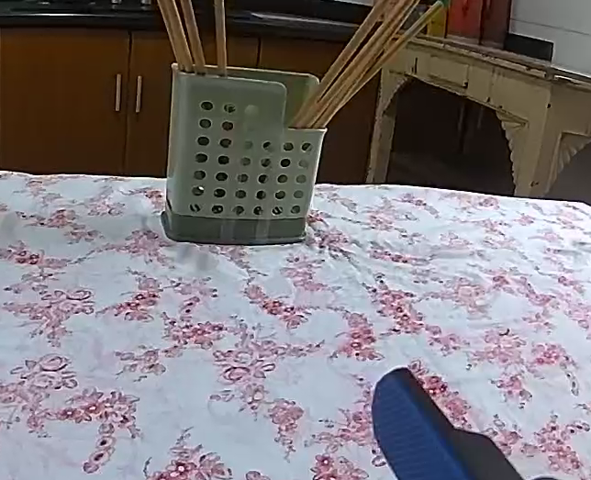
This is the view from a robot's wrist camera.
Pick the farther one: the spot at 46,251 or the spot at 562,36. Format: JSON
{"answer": "spot at 562,36"}
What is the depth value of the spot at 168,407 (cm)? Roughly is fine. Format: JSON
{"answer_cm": 29}
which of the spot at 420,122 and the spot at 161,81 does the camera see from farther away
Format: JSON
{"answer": "spot at 420,122"}
